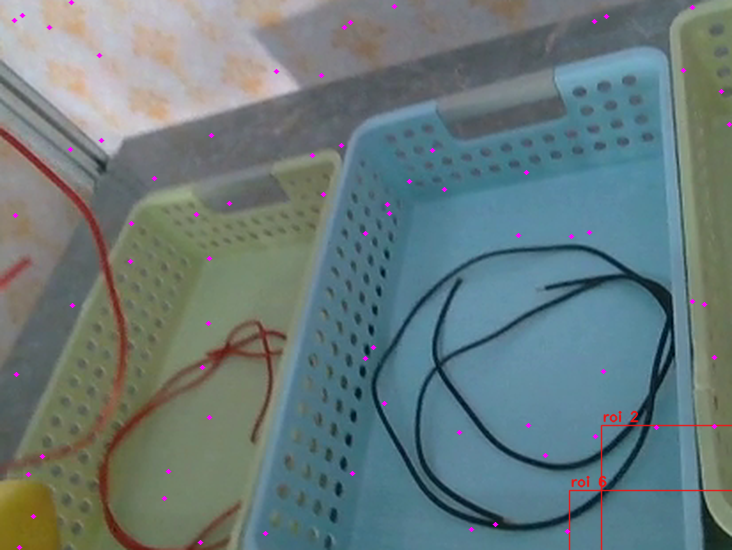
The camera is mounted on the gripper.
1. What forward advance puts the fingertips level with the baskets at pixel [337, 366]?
27.7 centimeters
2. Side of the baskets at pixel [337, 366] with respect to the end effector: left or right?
Left
